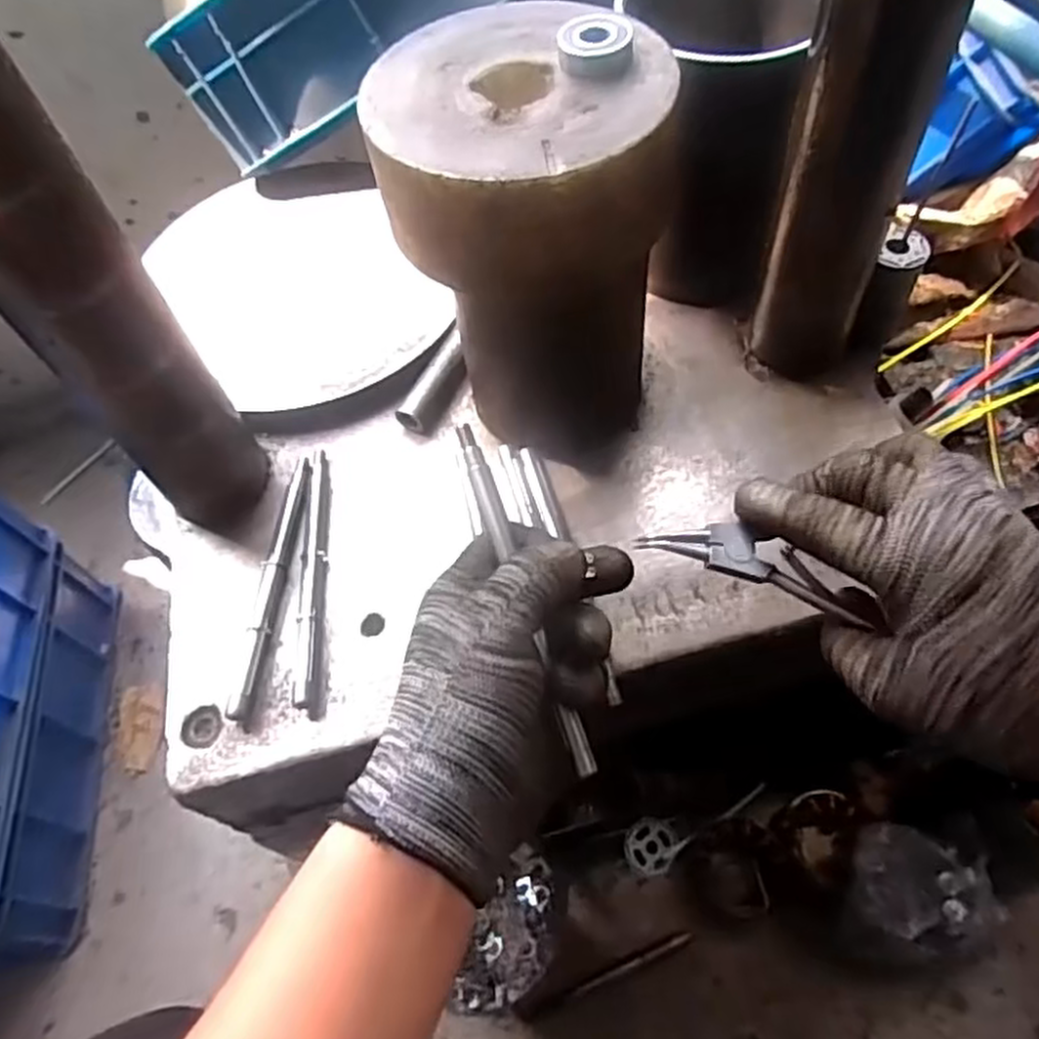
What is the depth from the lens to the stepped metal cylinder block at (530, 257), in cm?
43.4
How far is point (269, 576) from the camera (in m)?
0.446
